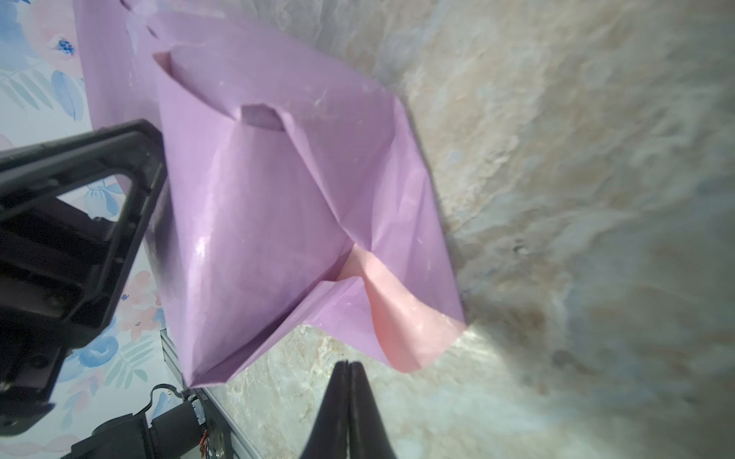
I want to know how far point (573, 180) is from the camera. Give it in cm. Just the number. 7.9
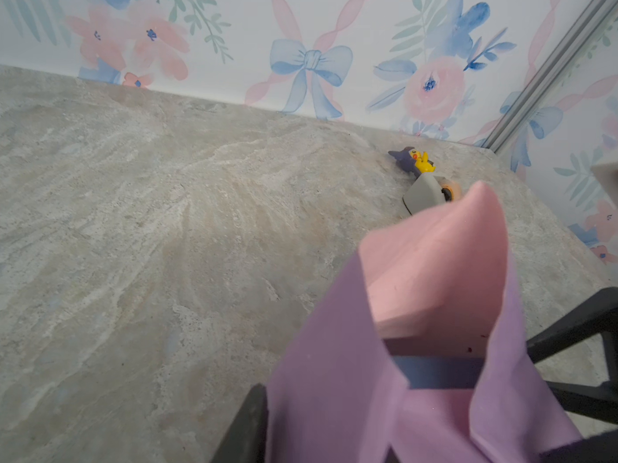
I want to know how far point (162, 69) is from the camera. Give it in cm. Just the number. 44.5
